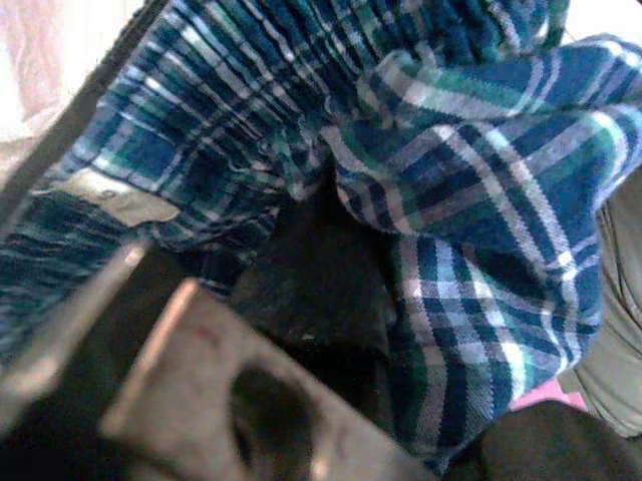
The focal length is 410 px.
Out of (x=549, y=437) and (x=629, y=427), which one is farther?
(x=629, y=427)

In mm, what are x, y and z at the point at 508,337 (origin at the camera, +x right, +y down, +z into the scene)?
(37, 20, 79)

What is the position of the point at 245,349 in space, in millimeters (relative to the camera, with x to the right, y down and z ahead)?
(-10, 16, 55)

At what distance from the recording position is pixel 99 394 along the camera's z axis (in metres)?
0.046

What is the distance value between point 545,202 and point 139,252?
0.213 feet

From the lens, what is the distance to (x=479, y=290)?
0.266 ft

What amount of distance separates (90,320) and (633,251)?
58.3 centimetres

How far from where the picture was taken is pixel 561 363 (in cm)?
8.5

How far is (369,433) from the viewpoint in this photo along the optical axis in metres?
0.062

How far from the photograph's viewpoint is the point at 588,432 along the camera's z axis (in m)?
0.054

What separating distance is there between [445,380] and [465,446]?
1.2 cm

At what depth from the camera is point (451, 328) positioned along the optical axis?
79 millimetres

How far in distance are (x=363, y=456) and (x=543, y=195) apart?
0.051m

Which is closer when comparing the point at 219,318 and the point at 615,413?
the point at 219,318

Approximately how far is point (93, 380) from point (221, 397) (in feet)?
0.049

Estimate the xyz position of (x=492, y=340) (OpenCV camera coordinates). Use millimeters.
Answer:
(33, 21, 78)

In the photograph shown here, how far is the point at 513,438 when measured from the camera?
0.192ft

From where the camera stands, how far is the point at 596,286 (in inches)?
3.13

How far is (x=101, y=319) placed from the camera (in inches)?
1.86

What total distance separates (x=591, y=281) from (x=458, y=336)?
1.10 inches
